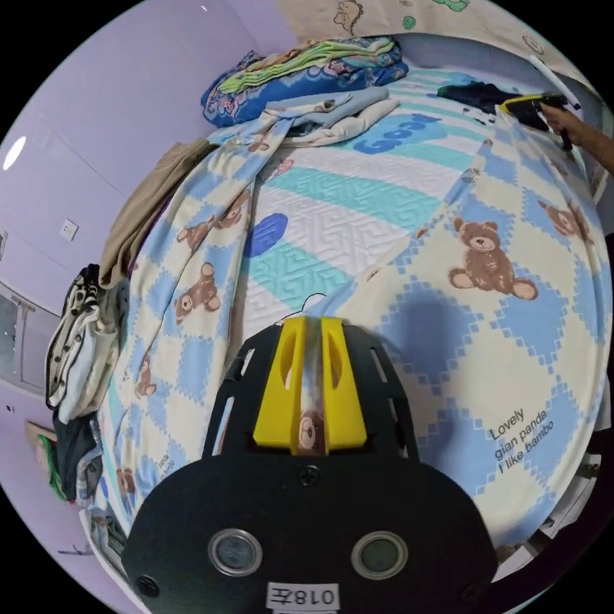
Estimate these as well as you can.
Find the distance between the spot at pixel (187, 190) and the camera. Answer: about 48.3 cm
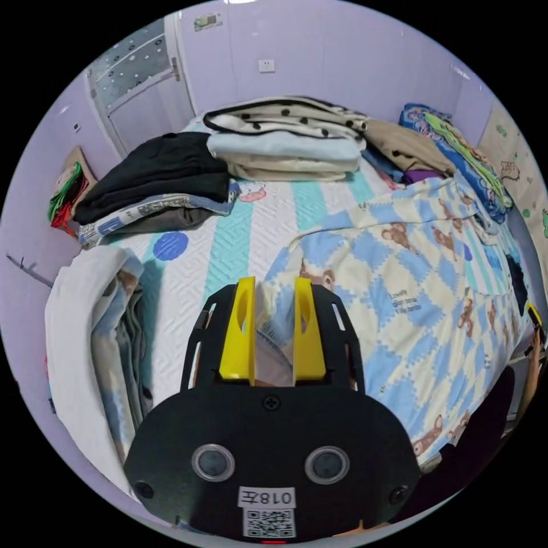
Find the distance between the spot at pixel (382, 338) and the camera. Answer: about 28.4 cm
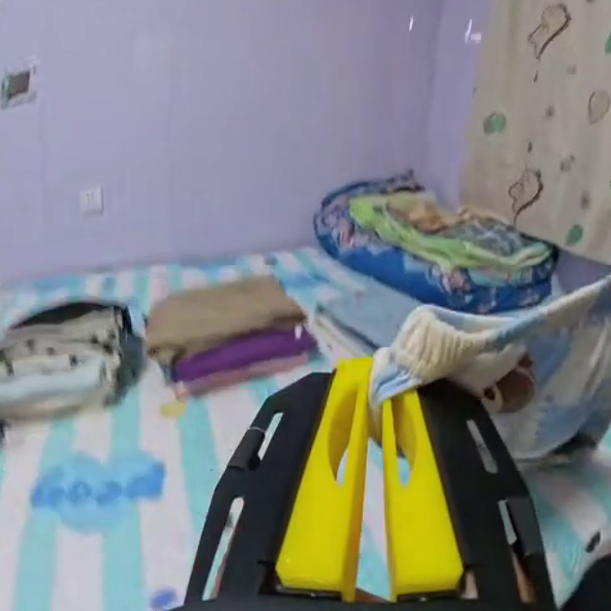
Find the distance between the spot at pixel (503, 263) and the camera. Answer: about 142.6 cm
